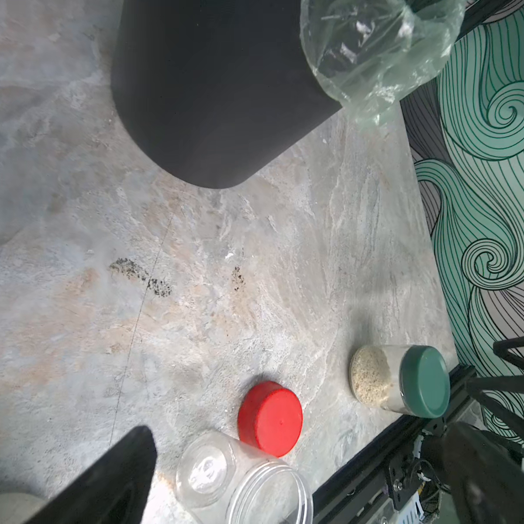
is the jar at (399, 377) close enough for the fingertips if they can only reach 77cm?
Yes
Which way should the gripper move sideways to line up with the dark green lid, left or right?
Right
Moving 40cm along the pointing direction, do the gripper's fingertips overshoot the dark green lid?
Yes
